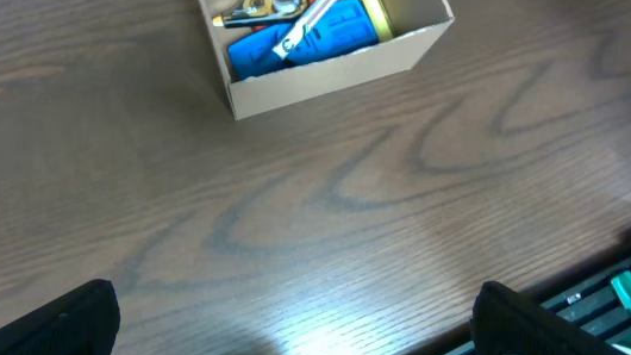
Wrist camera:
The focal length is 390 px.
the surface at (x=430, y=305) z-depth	37.6 cm.
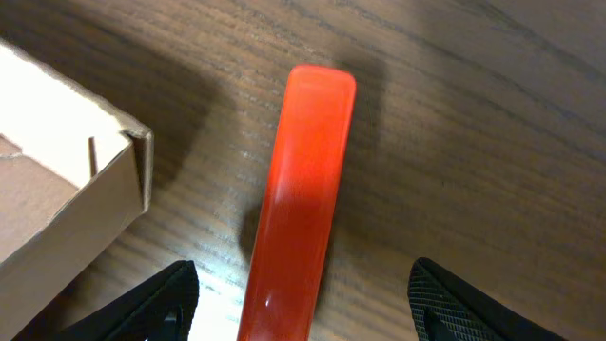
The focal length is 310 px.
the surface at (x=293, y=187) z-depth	8.7 cm.
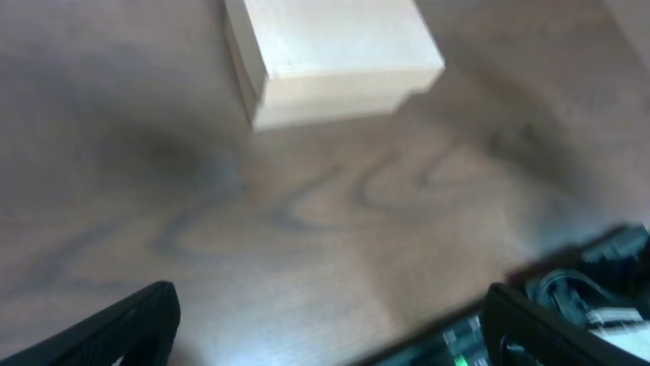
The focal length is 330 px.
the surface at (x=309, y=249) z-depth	34.5 cm.
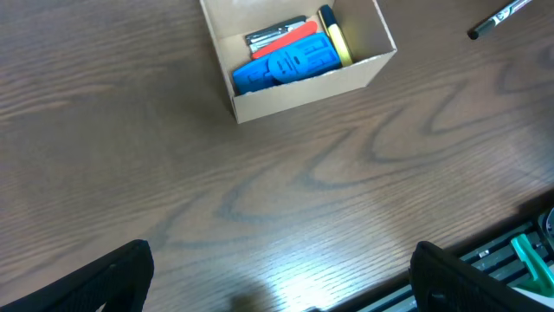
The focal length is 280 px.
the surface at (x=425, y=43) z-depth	42.5 cm.
